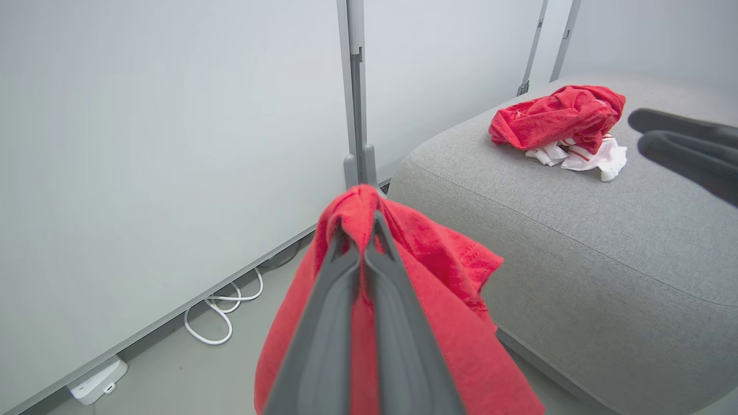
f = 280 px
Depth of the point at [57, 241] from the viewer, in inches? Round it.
16 inches
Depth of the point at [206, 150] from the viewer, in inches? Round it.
20 inches
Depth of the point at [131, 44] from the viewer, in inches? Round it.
15 inches
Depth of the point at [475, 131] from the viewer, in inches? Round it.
23 inches
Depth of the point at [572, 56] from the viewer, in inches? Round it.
46 inches
